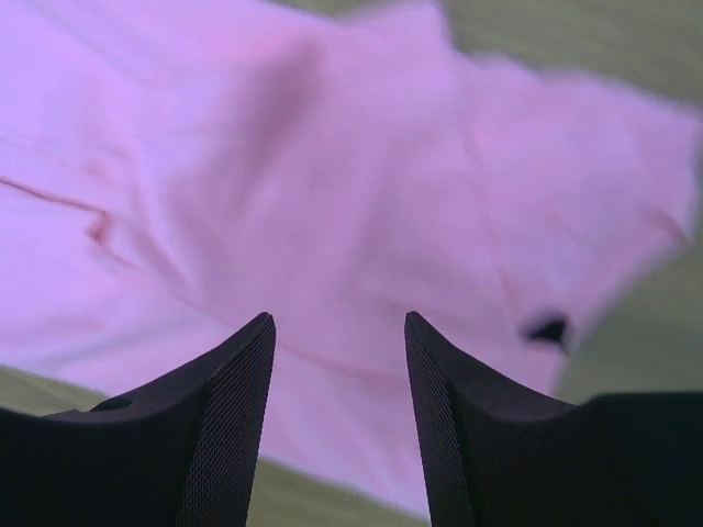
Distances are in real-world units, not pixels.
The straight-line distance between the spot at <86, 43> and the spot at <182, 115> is 2 inches.
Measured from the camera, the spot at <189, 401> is 3 inches away.
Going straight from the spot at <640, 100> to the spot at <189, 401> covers 8 inches.
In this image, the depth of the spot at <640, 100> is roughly 7 inches.
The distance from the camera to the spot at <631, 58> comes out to 7 inches.
